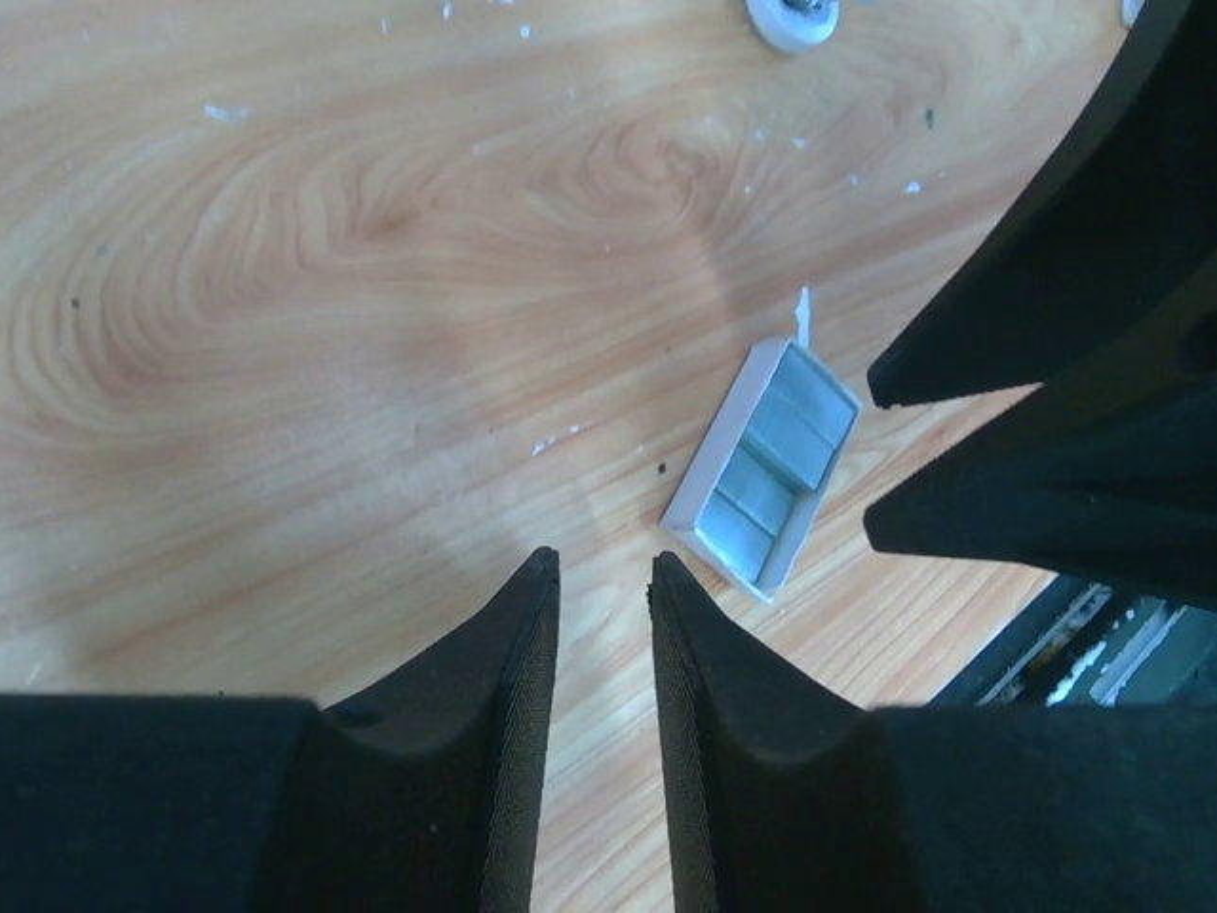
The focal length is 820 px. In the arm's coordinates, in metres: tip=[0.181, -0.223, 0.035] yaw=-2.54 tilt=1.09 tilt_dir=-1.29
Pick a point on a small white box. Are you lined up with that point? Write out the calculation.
Small white box: pixel (744, 503)
Spot straight below the gripper: (531, 566)
Offset right in the image ≈ 0.051 m
Offset up in the image ≈ 0.016 m
Image right, in the arm's axes = (cos(yaw), sin(yaw)) = (cos(-2.54), sin(-2.54)) = (-0.824, -0.566)
Image up, in the arm's axes = (-sin(yaw), cos(yaw)) = (0.566, -0.824)
Move = offset right × image right + offset up × image up = 0.051 × (-0.824, -0.566) + 0.016 × (0.566, -0.824) = (-0.033, -0.042) m
Goal = tip + move = (0.181, -0.223) + (-0.033, -0.042) = (0.148, -0.265) m
Distance to move = √((-0.033)² + (-0.042)²) = 0.053 m
Lined up (within 0.02 m)? 0.053 ≥ 0.02, so no
